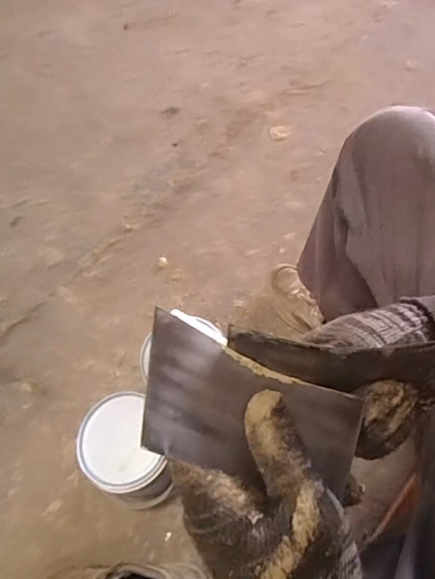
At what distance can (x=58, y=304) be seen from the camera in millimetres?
964

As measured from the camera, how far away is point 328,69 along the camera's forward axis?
1241mm

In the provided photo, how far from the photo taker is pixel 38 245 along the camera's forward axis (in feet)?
3.385

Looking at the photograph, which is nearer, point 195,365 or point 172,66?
point 195,365

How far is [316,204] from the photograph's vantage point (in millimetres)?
1055

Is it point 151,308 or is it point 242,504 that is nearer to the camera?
point 242,504

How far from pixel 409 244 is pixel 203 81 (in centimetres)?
100.9

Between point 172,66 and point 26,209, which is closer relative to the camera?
point 26,209

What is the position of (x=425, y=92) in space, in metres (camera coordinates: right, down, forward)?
(0.545, -0.516, 1.200)

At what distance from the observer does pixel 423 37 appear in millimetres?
1279

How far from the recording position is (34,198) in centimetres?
109.6

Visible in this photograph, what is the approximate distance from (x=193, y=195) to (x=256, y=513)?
35.74 inches

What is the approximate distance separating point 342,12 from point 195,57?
0.463 meters

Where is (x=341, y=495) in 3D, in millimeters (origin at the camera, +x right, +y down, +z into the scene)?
(66, 109, 243)

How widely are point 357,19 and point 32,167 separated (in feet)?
3.339

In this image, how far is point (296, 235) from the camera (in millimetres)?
1012

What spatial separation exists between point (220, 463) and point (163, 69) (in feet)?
4.265

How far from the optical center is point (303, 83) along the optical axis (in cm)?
123.4

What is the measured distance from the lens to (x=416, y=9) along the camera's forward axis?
4.462 ft

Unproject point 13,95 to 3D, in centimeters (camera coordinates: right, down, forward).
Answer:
(-55.9, -53.2, 125.7)

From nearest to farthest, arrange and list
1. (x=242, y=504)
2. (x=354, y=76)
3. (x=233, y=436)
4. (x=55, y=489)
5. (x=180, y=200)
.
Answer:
(x=242, y=504) < (x=233, y=436) < (x=55, y=489) < (x=180, y=200) < (x=354, y=76)

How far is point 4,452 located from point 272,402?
75.3cm

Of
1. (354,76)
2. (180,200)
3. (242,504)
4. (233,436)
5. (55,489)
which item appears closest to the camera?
(242,504)
